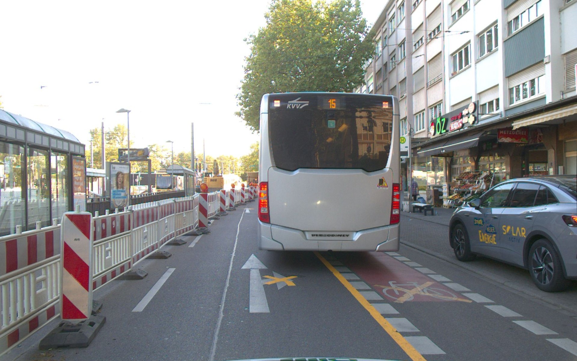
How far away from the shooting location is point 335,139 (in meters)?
8.22

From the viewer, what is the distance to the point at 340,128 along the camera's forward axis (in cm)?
825

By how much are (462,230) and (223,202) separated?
15.4 m

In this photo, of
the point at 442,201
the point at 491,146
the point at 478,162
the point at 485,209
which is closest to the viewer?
the point at 485,209

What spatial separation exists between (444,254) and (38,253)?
839cm

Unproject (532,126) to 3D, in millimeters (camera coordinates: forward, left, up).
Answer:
(18379, -9074, 1857)

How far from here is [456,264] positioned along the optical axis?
940cm

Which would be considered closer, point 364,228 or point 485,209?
point 364,228

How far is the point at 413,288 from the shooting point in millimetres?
7453

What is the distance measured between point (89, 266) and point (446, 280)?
5.47m

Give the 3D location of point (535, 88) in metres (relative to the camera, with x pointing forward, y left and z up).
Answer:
(18.71, -9.35, 3.27)

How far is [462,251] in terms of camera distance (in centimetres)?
983

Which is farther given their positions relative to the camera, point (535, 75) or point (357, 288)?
point (535, 75)

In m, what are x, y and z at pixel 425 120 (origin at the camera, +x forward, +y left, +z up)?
(32.83, -8.93, 3.66)

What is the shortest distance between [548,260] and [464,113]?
1509cm

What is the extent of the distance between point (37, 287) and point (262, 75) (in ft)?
135

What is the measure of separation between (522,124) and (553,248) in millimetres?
9969

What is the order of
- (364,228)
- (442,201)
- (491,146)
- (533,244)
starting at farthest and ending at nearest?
(442,201), (491,146), (364,228), (533,244)

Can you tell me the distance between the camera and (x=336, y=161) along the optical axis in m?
8.22

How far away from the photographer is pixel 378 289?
7070 mm

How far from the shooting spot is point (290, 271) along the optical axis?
845 cm

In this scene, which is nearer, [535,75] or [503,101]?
[535,75]

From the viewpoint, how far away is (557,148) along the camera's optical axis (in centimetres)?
1745
